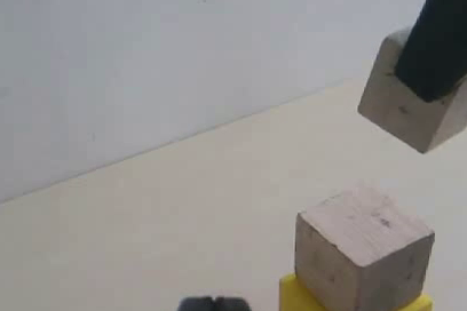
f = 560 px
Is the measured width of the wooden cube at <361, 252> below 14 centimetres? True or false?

true

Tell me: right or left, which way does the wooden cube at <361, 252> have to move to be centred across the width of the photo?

left

